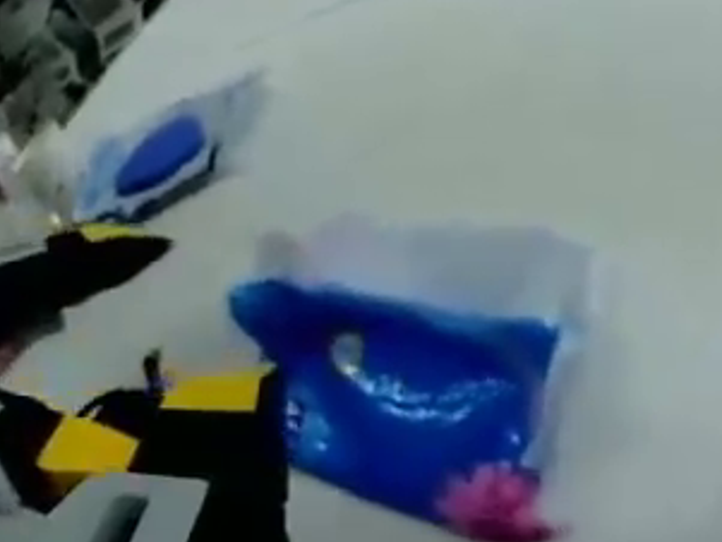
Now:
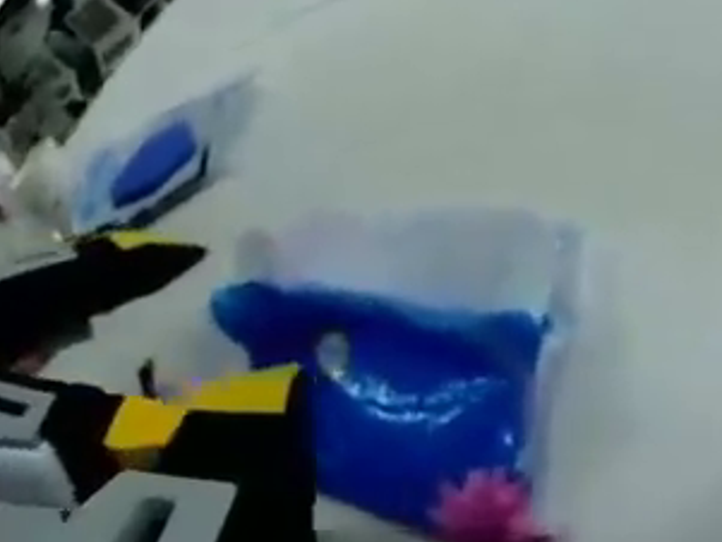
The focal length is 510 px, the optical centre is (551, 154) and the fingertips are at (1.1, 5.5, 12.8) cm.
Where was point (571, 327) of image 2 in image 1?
[581, 335]
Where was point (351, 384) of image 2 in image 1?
[366, 382]
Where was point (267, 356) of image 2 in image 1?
[278, 351]
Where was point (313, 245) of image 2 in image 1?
[332, 248]
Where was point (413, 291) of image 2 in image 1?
[430, 296]
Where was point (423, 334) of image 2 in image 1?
[439, 337]
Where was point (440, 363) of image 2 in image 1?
[453, 364]
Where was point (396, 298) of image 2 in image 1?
[417, 303]
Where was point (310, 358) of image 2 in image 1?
[322, 356]
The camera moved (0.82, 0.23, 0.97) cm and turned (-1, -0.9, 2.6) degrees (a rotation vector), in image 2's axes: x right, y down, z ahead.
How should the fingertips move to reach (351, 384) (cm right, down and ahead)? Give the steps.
Match in image 1: (366, 382)
Lens distortion: too large to triangulate
Estimated depth ~ 14.6 cm
Right of the camera ~ -6.6 cm
Down from the camera ~ 7.6 cm
From the fingertips = (right, down, depth) - fingertips = (-6.6, 7.6, 14.6) - (1.1, 5.5, 12.8) = (-7.7, 2.1, 1.8) cm
Between the fingers? no
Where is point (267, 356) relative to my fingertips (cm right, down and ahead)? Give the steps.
Match in image 1: (278, 351)
Lens distortion: too large to triangulate
Estimated depth ~ 15.7 cm
Right of the camera ~ -10.5 cm
Down from the camera ~ 7.5 cm
From the fingertips = (right, down, depth) - fingertips = (-10.5, 7.5, 15.7) - (1.1, 5.5, 12.8) = (-11.6, 2.0, 2.9) cm
Between the fingers? no
